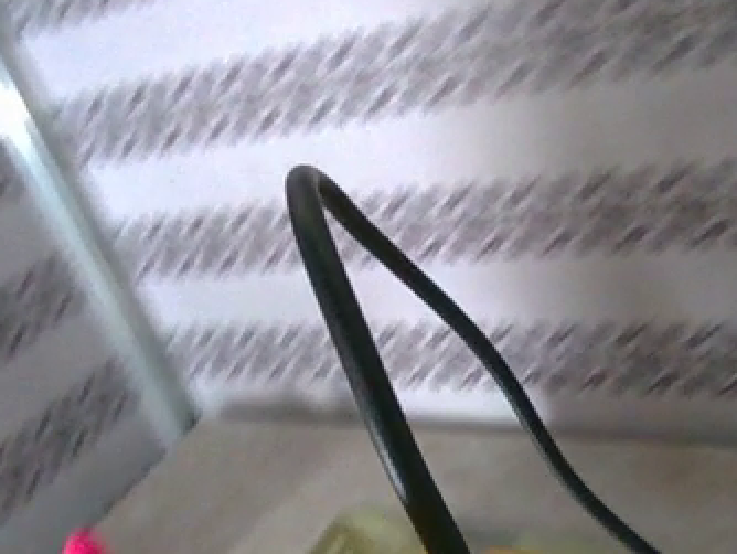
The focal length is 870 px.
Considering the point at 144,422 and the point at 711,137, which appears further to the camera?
the point at 144,422

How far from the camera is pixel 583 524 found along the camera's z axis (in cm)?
65.1

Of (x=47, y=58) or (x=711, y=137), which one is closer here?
(x=711, y=137)

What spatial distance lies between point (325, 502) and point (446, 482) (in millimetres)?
115

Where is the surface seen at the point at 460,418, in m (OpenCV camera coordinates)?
(0.089, 0.135, 0.829)

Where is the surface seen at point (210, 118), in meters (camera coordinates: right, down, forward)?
(-0.139, -0.142, 0.793)

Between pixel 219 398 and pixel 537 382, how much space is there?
0.411 metres

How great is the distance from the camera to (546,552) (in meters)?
0.636

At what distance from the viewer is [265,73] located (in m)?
0.737

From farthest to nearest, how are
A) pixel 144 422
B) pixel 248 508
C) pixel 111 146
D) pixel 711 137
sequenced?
pixel 144 422 → pixel 111 146 → pixel 248 508 → pixel 711 137

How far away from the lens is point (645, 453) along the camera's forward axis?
69.2 centimetres

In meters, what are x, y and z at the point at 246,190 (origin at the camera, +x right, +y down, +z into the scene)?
(-0.111, -0.080, 0.820)

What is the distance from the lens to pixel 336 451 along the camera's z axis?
85.6cm

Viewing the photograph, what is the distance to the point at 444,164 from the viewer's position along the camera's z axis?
2.265ft

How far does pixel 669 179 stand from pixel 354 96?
25.9 centimetres

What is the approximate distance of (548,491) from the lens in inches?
27.46

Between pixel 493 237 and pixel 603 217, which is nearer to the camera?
pixel 603 217

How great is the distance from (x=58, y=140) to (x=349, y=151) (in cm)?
34.9

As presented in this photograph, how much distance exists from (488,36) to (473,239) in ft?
0.568

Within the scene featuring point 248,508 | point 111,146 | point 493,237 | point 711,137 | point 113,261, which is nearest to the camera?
point 711,137

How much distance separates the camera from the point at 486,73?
2.070ft

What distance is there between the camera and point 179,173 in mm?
851

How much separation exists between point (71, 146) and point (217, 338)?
24.6cm
